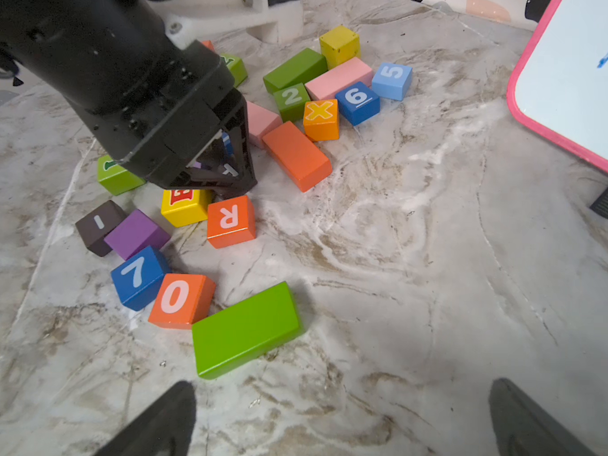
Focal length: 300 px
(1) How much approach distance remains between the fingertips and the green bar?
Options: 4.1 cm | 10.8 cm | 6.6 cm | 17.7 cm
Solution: 6.6 cm
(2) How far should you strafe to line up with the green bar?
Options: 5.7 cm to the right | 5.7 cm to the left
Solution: 5.7 cm to the left
